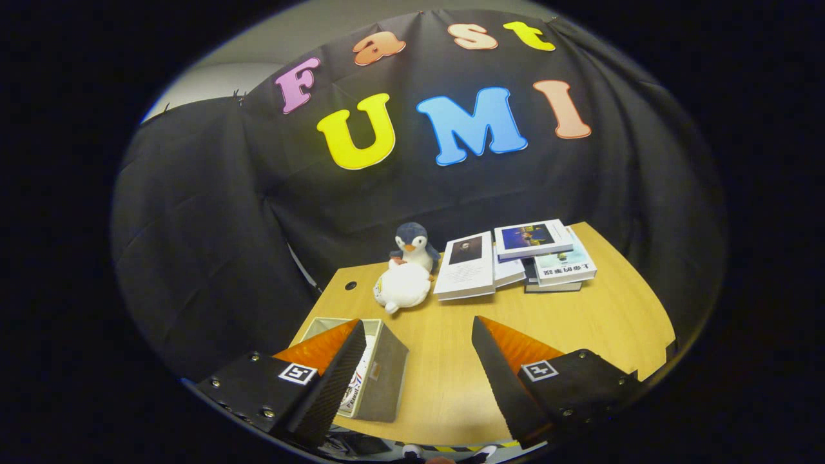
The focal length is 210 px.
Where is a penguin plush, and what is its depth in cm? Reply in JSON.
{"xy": [416, 252], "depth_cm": 68.7}
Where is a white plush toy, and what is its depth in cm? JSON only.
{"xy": [402, 285], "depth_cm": 59.7}
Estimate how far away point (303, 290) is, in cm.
109.5
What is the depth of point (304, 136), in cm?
73.0
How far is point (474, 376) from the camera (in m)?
0.357
